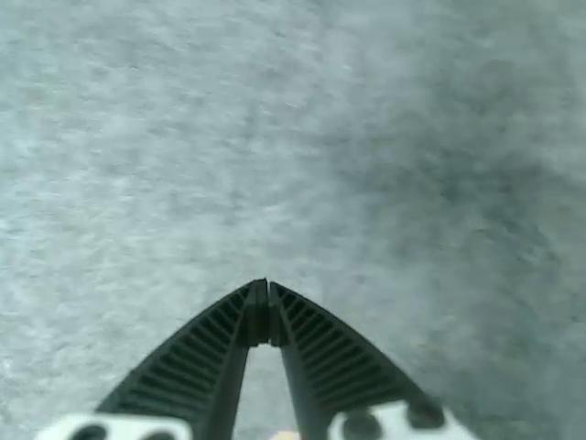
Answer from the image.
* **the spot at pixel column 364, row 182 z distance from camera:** 20.3 cm
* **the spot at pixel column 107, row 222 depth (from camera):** 21.1 cm
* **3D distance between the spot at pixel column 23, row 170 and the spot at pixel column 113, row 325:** 9.1 cm
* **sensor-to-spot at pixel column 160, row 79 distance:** 20.1 cm
